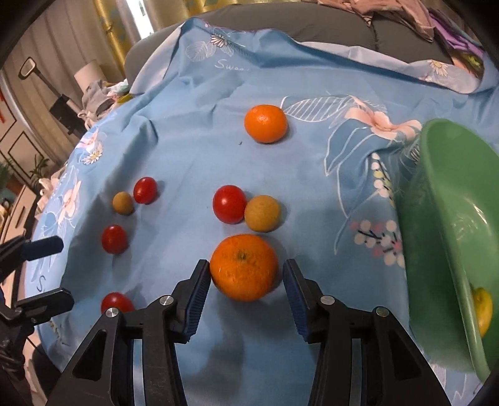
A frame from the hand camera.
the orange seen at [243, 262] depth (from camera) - 10.2 cm.
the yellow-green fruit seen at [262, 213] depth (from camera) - 13.3 cm.
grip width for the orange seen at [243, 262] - 4.0 cm.
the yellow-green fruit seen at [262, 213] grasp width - 2.6 cm.
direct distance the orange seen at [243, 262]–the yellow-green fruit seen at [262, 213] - 4.3 cm.
